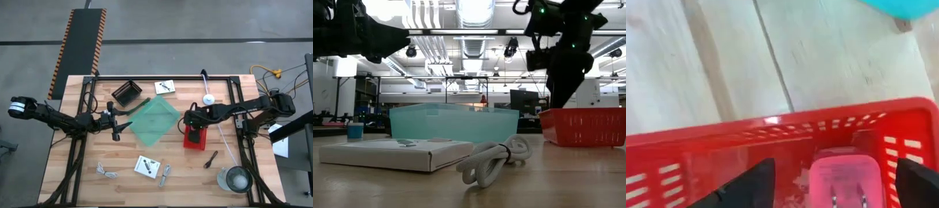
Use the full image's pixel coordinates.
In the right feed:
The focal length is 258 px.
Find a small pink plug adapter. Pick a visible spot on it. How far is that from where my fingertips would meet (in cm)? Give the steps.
Where the fingertips would meet: pixel (841, 171), depth ≈ 10.9 cm
Small pink plug adapter: pixel (845, 190), depth ≈ 12.3 cm
Ahead = object depth − fingertip depth = 12.3 − 10.9 = 1.4 cm
Right of the fingertips ≈ 0.4 cm
Down from the fingertips ≈ 1.2 cm
Total distance = √(ahead² + right² + down²) = √(1.4² + 0.4² + 1.2²) = 1.9 cm
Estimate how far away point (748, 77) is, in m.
0.16
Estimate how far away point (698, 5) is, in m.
0.16
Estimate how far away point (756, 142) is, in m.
0.15
